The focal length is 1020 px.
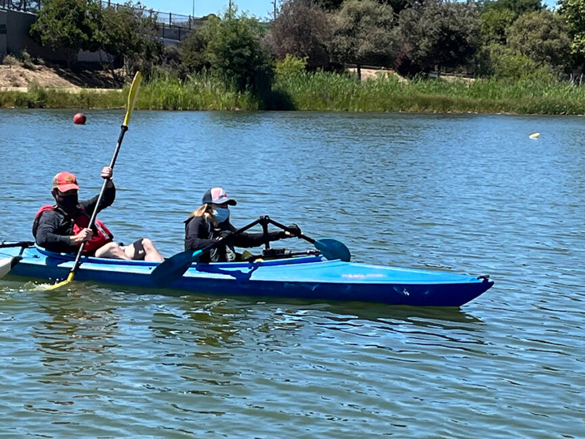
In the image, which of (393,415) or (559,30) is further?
(559,30)

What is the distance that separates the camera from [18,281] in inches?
453

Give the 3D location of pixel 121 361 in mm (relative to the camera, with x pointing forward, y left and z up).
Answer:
(8759, 1467, -1221)

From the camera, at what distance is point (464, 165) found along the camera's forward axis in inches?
1018

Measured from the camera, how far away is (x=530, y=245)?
14.7m

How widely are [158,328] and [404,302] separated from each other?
2.50 m

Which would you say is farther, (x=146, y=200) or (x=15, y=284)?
(x=146, y=200)

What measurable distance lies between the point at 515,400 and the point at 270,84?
41.4m

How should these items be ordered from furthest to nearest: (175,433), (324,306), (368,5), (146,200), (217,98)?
(368,5) → (217,98) → (146,200) → (324,306) → (175,433)

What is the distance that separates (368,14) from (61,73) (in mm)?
19522

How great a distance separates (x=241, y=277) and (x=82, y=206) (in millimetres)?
2296

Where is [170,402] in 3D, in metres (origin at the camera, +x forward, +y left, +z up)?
(7.73, 0.93, -1.39)

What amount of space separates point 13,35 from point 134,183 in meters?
37.3

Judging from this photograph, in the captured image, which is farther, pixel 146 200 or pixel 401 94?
pixel 401 94

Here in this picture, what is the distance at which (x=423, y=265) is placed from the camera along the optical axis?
43.0 feet

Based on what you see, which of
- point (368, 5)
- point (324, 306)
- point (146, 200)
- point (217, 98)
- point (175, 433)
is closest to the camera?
point (175, 433)

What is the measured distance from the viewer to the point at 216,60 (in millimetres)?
47808

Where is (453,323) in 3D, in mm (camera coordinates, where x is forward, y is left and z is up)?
(10100, -1580, -1026)

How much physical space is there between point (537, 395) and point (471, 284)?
6.90ft

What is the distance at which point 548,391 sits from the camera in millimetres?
8219

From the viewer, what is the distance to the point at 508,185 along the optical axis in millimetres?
21826

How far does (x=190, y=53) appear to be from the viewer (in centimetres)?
5870

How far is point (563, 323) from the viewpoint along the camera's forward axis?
10376 millimetres
